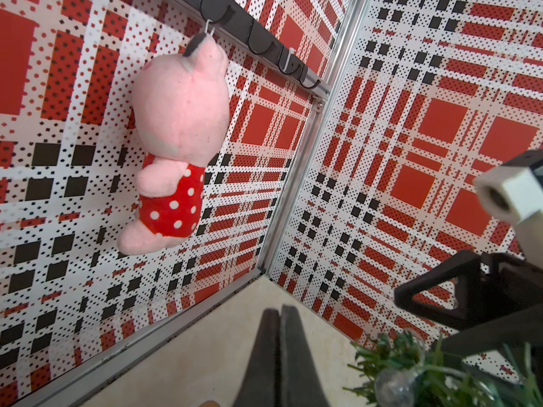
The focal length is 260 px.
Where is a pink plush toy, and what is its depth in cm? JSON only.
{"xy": [181, 97], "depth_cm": 21.8}
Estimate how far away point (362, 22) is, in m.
0.611
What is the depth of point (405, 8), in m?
0.575
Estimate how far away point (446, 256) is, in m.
0.550
